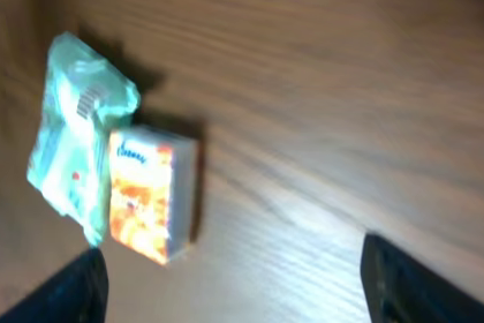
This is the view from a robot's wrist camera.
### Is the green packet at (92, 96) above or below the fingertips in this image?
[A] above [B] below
A

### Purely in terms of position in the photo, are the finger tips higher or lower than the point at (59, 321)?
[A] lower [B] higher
B

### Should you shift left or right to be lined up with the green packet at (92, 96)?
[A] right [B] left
B

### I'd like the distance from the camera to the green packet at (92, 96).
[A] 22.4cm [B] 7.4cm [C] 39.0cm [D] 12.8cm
A

